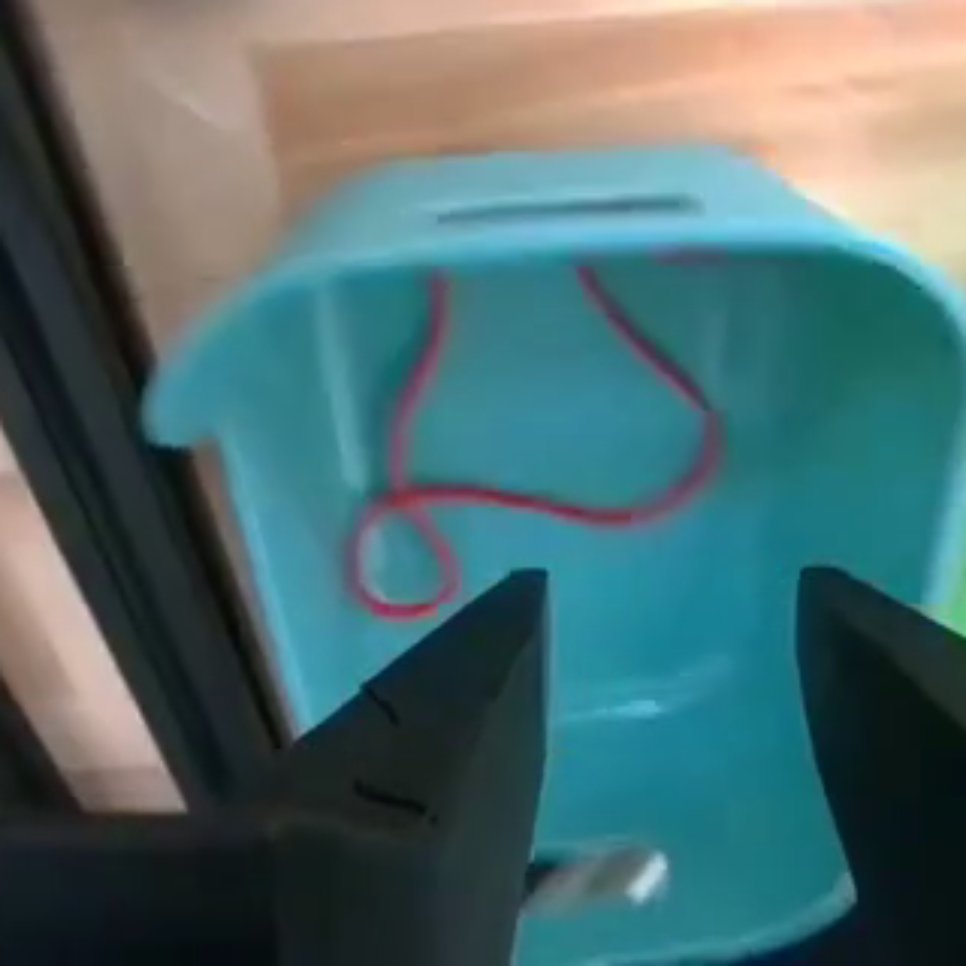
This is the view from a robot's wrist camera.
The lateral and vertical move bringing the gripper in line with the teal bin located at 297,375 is 6cm left and 1cm up.
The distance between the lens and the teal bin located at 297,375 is 16cm.
